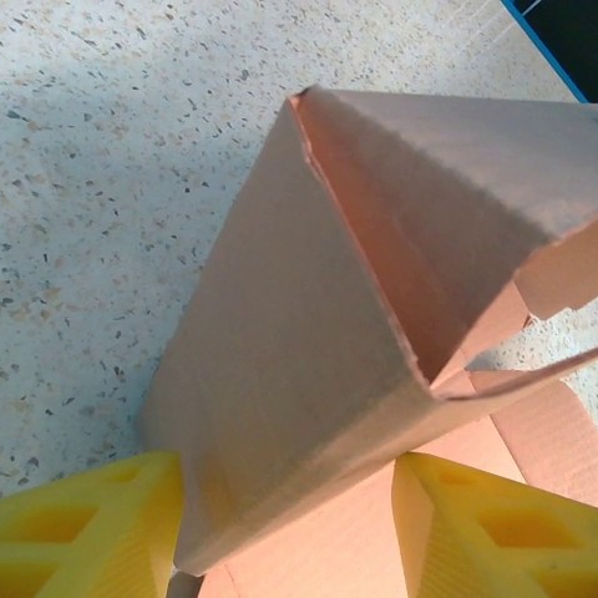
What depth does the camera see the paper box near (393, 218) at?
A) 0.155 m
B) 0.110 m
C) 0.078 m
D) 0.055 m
D)
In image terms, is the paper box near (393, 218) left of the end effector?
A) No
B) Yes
A)
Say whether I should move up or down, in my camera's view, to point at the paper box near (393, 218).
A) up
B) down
A)
